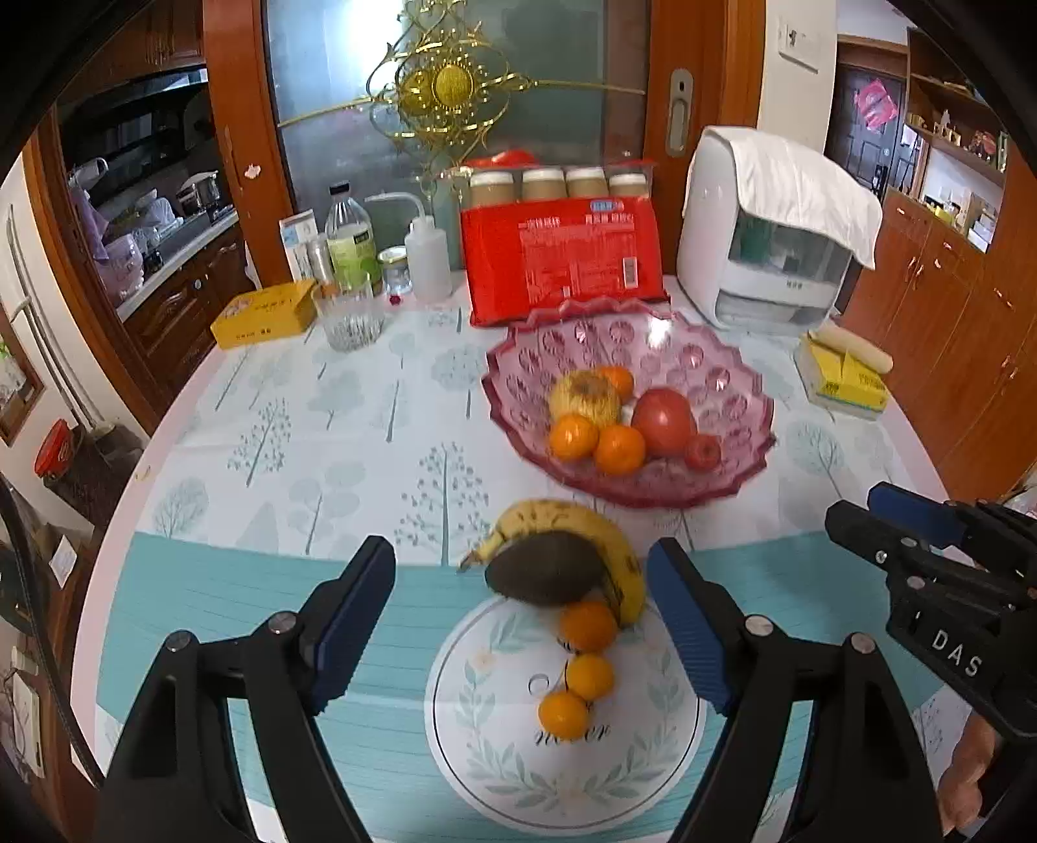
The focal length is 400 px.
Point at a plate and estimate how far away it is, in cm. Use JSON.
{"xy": [660, 346], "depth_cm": 42.9}
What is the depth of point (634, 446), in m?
0.322
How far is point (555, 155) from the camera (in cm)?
52.7
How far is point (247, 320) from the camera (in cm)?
50.5
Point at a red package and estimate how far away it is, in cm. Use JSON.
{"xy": [531, 255], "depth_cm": 45.7}
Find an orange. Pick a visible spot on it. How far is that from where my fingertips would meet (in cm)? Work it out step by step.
Where the fingertips would meet: at (515, 543), depth ≈ 13.1 cm
Orange: at (621, 446), depth ≈ 32.0 cm
Forward = object depth − fingertip depth = 32.0 − 13.1 = 18.9 cm
Right of the fingertips ≈ 8.7 cm
Down from the fingertips ≈ -2.9 cm
Total distance = √(forward² + right² + down²) = √(18.9² + 8.7² + (-2.9)²) = 21.0 cm
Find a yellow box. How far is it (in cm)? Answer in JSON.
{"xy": [279, 311], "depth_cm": 50.3}
